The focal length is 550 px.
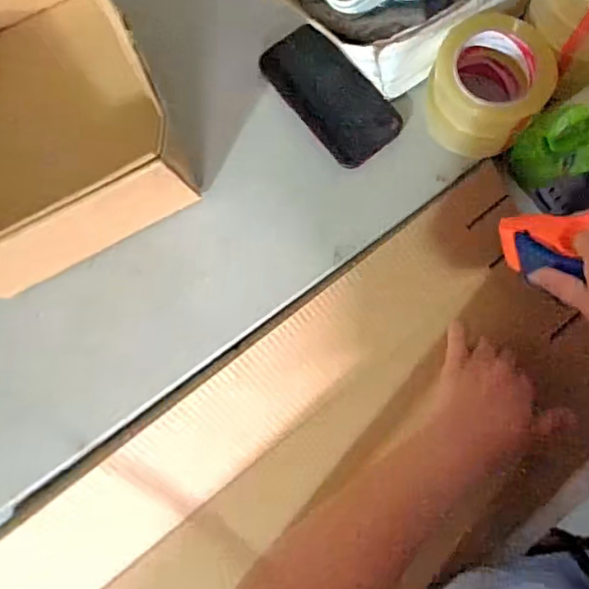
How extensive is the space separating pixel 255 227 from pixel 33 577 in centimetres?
37.5

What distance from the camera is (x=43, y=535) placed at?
0.595m

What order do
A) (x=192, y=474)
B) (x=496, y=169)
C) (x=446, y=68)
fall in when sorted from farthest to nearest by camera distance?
(x=192, y=474)
(x=496, y=169)
(x=446, y=68)

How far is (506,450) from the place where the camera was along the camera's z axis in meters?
0.474

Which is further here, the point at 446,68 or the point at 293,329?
the point at 293,329

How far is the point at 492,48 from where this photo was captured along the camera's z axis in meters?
0.495

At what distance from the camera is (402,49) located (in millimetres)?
476

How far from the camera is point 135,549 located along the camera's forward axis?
623 millimetres

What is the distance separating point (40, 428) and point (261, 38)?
0.448 meters

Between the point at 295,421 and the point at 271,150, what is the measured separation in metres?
0.274

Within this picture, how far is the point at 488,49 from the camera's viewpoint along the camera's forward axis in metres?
0.497

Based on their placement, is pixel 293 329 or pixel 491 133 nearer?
pixel 491 133

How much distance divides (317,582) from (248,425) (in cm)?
20.9

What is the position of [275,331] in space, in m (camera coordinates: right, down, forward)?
(-0.013, 0.032, 0.561)

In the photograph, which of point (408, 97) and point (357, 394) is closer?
point (408, 97)

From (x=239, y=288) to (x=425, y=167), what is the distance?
0.718ft

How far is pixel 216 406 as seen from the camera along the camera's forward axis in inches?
22.65

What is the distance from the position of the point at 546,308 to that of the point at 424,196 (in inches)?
7.17

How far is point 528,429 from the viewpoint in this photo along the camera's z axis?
478 mm

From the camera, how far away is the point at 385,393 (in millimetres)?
619

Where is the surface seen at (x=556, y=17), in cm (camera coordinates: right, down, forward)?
(23.1, -24.4, 42.5)

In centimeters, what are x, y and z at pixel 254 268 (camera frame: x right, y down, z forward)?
(-3.5, -2.8, 55.1)

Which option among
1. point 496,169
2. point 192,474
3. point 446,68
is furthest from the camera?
point 192,474
